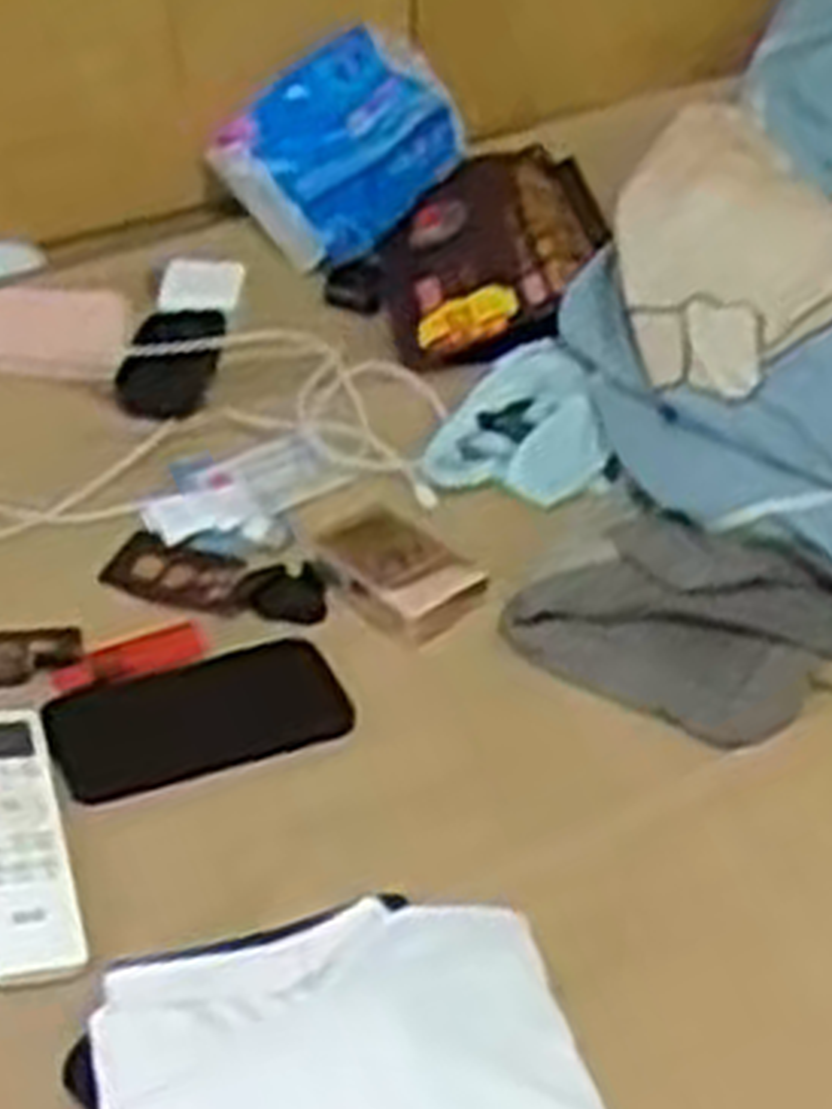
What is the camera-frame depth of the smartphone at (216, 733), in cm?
93.8
